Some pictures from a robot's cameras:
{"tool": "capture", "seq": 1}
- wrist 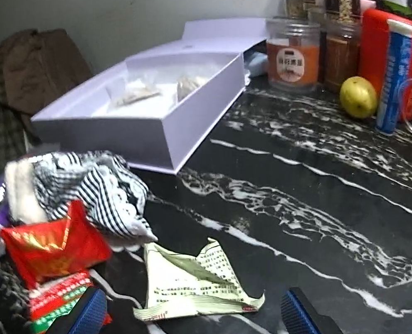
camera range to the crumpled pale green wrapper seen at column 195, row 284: 5.2 inches
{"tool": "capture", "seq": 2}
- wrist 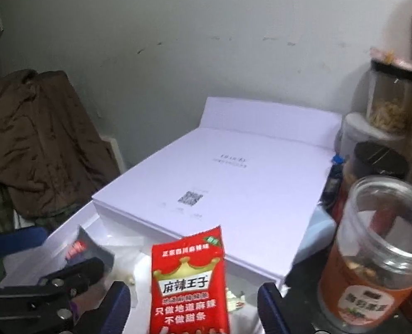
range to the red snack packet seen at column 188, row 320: 5.3 inches
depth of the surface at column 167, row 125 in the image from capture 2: 23.3 inches
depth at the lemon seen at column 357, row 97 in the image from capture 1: 10.6 inches
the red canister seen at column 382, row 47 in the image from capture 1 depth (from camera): 9.8 inches
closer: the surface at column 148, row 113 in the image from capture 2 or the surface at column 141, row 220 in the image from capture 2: the surface at column 141, row 220 in the image from capture 2
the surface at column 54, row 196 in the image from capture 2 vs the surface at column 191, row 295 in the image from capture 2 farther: the surface at column 54, row 196 in the image from capture 2
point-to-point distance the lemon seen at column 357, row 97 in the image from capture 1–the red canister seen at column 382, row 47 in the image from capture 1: 3.4 inches
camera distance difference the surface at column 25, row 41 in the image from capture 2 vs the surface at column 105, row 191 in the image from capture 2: 26.2 inches
